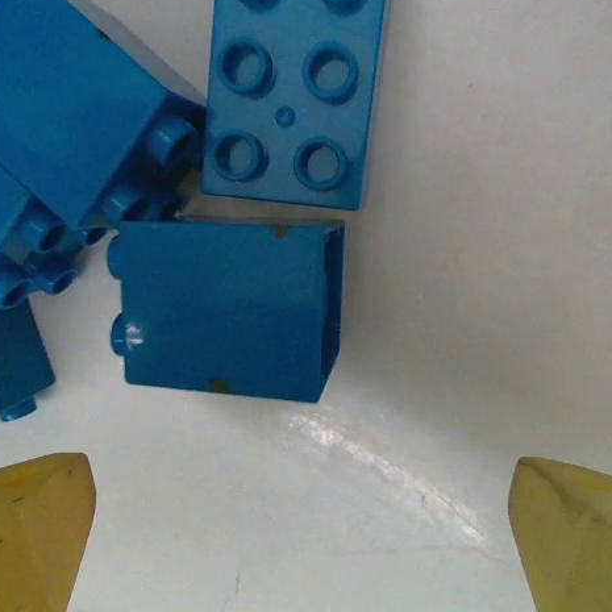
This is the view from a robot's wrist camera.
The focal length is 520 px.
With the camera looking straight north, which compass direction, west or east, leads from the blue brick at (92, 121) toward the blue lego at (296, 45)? east
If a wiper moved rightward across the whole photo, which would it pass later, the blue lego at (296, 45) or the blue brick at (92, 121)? the blue lego
